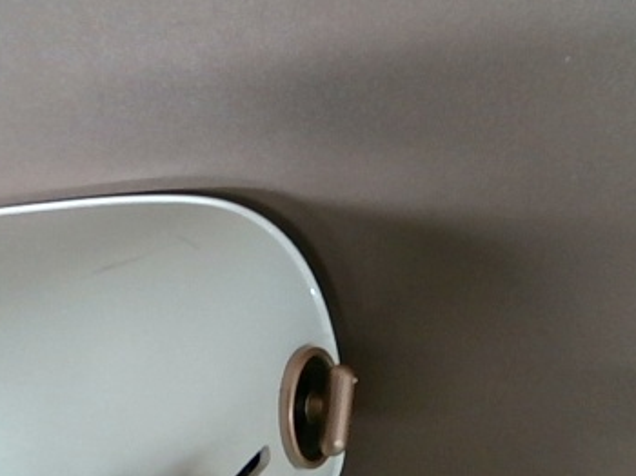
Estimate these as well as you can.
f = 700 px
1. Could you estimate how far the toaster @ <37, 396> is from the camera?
14.2 centimeters
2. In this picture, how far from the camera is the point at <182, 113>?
26.2 centimeters
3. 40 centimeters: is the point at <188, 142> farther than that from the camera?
No
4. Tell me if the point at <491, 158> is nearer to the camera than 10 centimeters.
No
